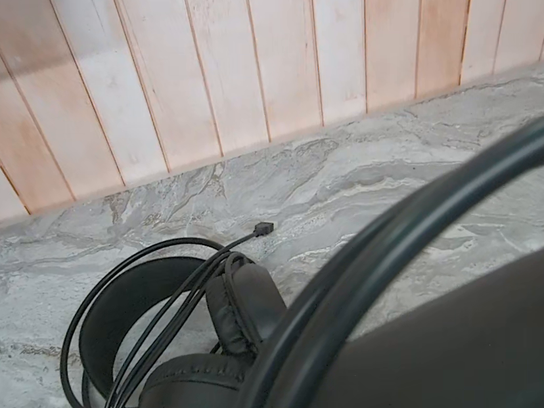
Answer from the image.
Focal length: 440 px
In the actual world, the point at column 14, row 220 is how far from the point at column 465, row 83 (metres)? 0.658m
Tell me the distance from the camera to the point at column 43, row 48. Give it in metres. 0.501m
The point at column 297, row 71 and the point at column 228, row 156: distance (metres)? 0.139m
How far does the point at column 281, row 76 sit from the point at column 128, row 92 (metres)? 0.195m
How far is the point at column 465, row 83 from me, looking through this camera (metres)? 0.668m
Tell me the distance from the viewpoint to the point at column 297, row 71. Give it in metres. 0.596m
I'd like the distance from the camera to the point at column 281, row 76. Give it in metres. 0.593m
